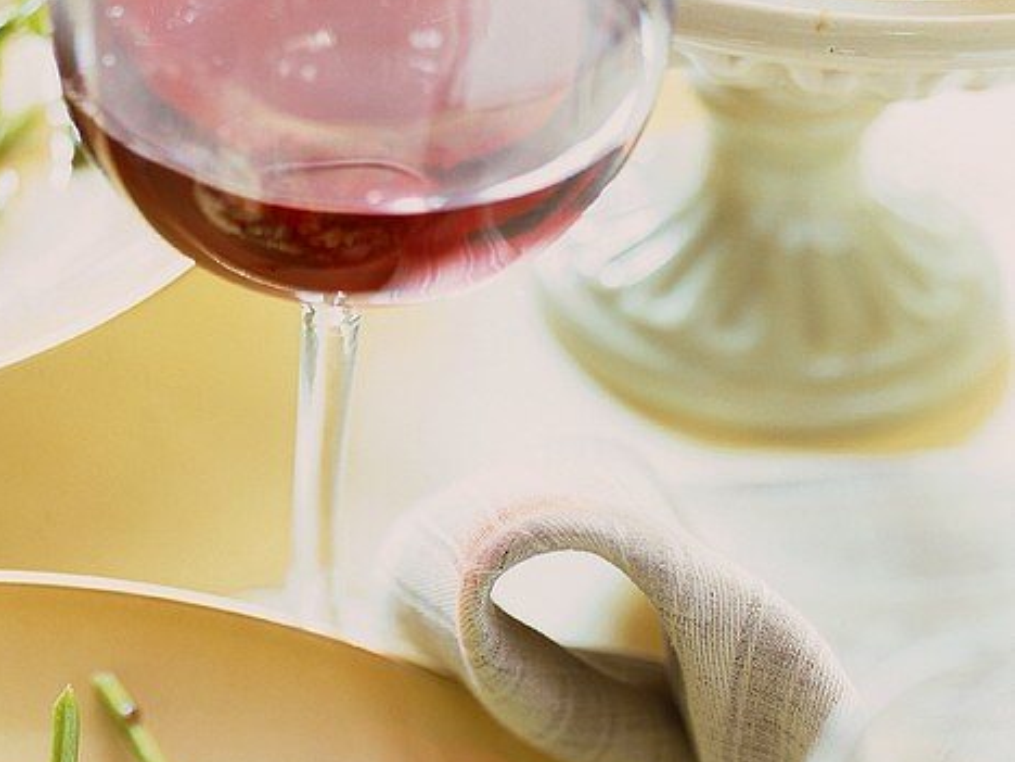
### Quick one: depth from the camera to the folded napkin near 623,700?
0.723 m

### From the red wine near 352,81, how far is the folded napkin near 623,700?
0.117 m

